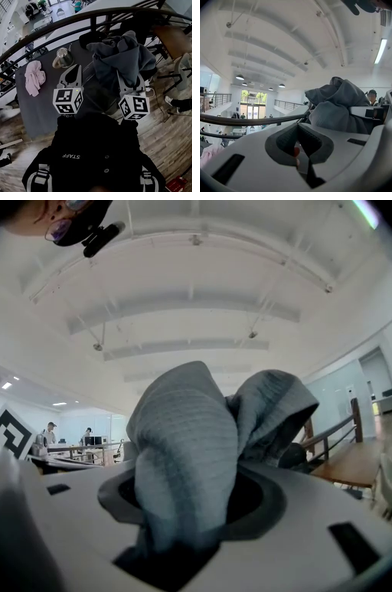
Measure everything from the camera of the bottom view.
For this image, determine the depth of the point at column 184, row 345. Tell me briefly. That's 10.7 ft.
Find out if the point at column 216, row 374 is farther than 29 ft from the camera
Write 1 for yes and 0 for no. 0
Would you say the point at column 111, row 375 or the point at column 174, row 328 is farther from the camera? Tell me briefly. The farther one is the point at column 111, row 375.
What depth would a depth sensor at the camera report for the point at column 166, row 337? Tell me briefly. Looks like 9.6 ft.
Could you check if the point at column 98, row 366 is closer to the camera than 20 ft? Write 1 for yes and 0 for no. 1
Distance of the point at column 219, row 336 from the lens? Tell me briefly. Looks like 10.2 ft.
